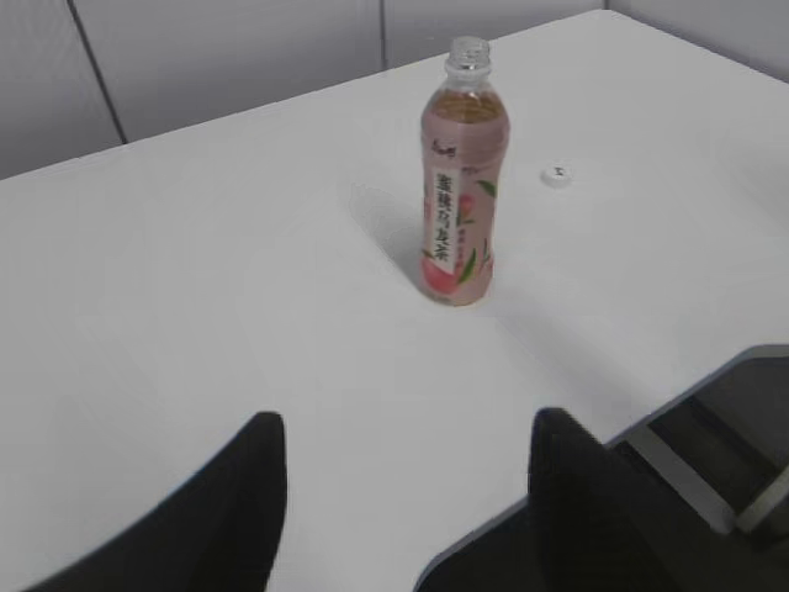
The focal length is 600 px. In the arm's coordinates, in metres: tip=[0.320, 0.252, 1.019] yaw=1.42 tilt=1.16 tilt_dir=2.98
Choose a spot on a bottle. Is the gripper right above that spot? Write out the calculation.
Bottle: pixel (464, 117)
Where the gripper would land: below the image
Error right in the image ≈ 0.044 m
Error up in the image ≈ 0.290 m
Image right, in the arm's axes = (cos(yaw), sin(yaw)) = (cos(1.42), sin(1.42)) = (0.150, 0.989)
Image up, in the arm's axes = (-sin(yaw), cos(yaw)) = (-0.989, 0.150)
Move = error right × image right + error up × image up = 0.044 × (0.150, 0.989) + 0.290 × (-0.989, 0.150) = (-0.280, 0.087) m
New position = tip + move = (0.320, 0.252) + (-0.280, 0.087) = (0.040, 0.339) m
Length of the move = √((-0.280)² + 0.087²) = 0.293 m
Lined up (within 0.02 m)? 0.293 ≥ 0.02, so no
